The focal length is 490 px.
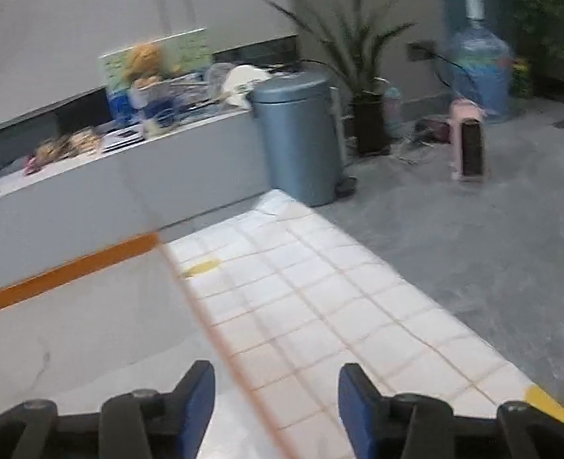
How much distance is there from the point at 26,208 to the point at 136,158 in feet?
1.285

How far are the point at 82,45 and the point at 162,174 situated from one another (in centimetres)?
56.9

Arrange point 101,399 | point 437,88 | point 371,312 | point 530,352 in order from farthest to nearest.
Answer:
1. point 437,88
2. point 530,352
3. point 371,312
4. point 101,399

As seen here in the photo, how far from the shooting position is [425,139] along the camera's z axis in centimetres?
197.3

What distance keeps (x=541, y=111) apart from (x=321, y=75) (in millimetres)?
1278

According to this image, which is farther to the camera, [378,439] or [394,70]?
[394,70]

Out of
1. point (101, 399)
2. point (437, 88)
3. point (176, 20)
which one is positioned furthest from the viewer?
point (437, 88)

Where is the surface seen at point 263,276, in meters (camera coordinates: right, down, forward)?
(-0.019, 0.048, 0.514)

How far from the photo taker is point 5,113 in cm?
153.9

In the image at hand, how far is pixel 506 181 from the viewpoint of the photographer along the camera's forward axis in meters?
1.522

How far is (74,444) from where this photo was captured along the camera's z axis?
8.3cm

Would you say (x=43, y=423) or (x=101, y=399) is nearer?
(x=43, y=423)

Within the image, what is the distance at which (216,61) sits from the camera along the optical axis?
70.46 inches

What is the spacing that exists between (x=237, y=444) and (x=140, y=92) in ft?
4.847

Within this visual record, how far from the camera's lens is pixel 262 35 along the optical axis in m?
1.818

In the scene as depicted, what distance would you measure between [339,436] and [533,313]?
0.824m

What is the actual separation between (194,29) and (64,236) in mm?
872

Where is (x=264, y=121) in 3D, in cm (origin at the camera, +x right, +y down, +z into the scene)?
(-5.3, -33.8, 152.7)

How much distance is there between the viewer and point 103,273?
378 mm

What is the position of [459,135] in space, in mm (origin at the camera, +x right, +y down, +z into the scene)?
(559, -303, 1483)

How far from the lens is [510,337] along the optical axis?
92.0 cm

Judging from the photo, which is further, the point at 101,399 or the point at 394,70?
the point at 394,70

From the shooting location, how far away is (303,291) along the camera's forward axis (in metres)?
0.477
